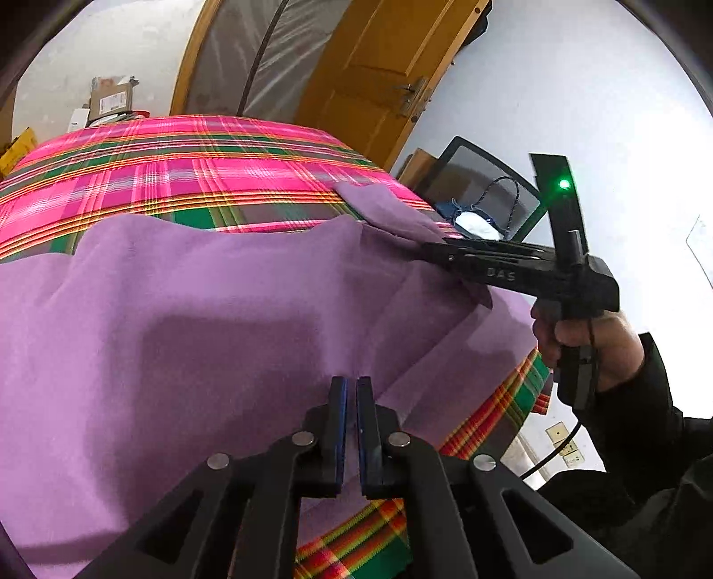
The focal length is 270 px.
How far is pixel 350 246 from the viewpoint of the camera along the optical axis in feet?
0.706

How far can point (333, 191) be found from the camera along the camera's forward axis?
13.28 inches

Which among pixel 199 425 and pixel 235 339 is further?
pixel 235 339

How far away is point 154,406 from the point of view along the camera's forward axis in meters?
0.096

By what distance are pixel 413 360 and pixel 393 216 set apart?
20.9 centimetres

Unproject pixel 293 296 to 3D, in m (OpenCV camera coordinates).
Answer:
(-0.037, -0.009, 0.164)

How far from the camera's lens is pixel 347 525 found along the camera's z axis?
0.101 metres

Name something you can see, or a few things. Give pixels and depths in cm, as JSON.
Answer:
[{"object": "purple fleece garment", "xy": [178, 312], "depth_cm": 12.6}, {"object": "plaid-covered counter", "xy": [178, 169], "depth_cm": 24.0}]

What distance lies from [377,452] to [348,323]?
102mm

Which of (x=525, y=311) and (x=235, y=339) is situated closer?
(x=235, y=339)

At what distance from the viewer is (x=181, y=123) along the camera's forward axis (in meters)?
0.357

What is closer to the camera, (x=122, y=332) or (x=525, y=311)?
(x=122, y=332)

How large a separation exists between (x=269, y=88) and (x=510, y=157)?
142.0cm

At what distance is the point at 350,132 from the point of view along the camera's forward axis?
105.1 centimetres

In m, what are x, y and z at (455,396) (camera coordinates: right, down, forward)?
(0.070, 0.058, 0.174)

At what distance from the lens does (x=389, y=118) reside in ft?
2.790

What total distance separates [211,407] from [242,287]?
2.91 inches

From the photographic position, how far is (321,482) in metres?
0.066
